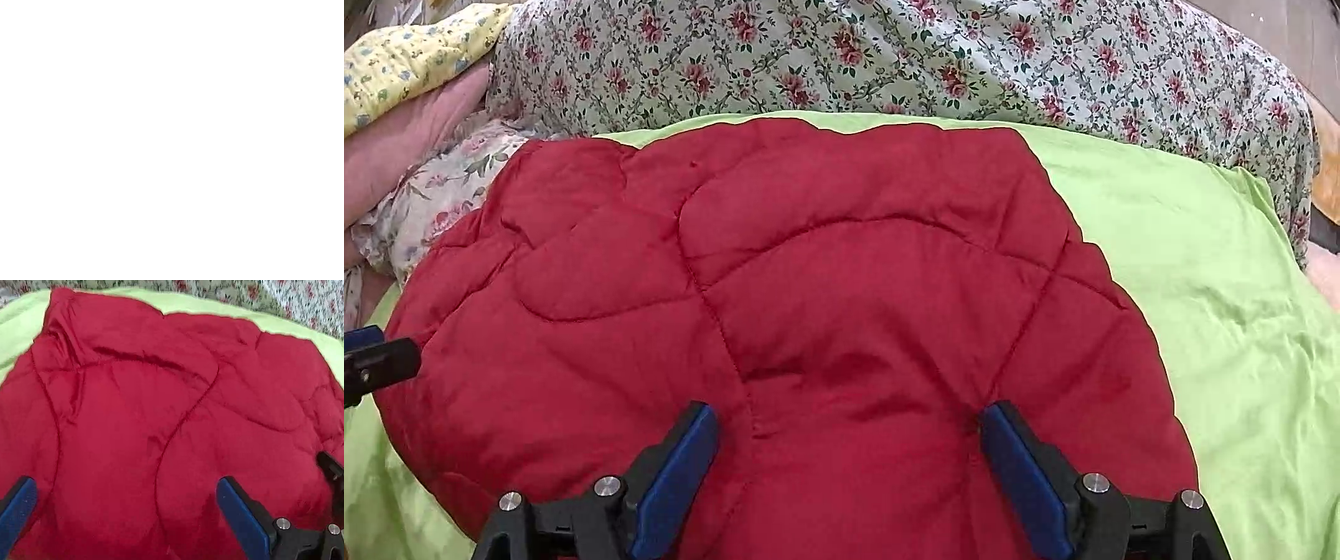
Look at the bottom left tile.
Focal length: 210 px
Any idea how far the red quilted garment seen at (154, 430) is from the point at (50, 324) in m? Answer: 0.16
Could you tell me how far apart the point at (251, 294) and the point at (141, 557) really are in m? Answer: 0.64
Is it more than 0.055 meters from the camera to the red quilted garment seen at (154, 430)? (yes/no) Answer: yes
Camera distance of the point at (150, 400) in m? Answer: 0.15
Who's farther from the camera here, the point at (296, 487) or the point at (50, 324)? Answer: point at (50, 324)
Is the point at (108, 407) more distant from the camera than 0.19 meters? (yes/no) Answer: no
